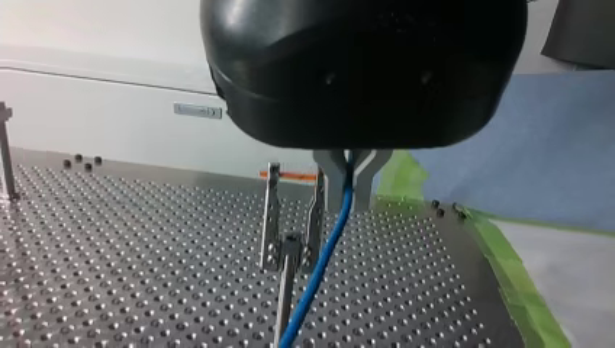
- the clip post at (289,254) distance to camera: 0.244 m
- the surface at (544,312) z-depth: 0.427 m
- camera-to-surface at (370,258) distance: 0.481 m
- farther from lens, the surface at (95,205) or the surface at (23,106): The surface at (23,106)
